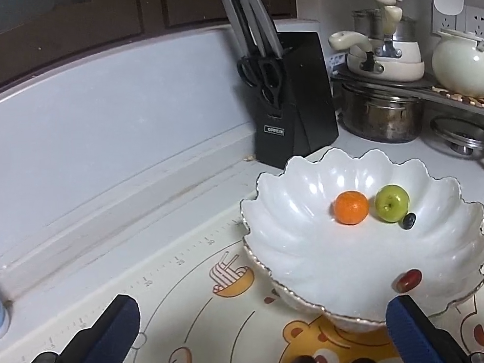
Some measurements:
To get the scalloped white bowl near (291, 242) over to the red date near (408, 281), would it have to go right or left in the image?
right
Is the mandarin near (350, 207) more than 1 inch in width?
yes
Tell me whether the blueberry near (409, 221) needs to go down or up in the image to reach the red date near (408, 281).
down
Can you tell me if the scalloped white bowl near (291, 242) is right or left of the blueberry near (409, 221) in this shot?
left
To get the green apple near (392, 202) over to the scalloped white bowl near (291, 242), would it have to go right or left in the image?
left
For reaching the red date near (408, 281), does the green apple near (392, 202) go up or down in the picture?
down
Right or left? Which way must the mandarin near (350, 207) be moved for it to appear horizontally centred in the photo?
left
